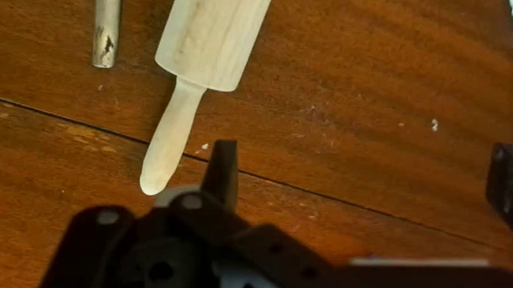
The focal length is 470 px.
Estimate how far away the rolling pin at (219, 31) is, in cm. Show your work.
True size ≈ 6.0 cm
Edges: (170, 12), (253, 44)
Size in the image = √((253 - 170)² + (44 - 12)²) = 89 px
Depth = focal length · true size / size in the image = 470 · 6.0 / 89 = 31.7 cm
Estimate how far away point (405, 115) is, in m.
0.391
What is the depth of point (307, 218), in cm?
40.0
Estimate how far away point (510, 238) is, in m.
0.455
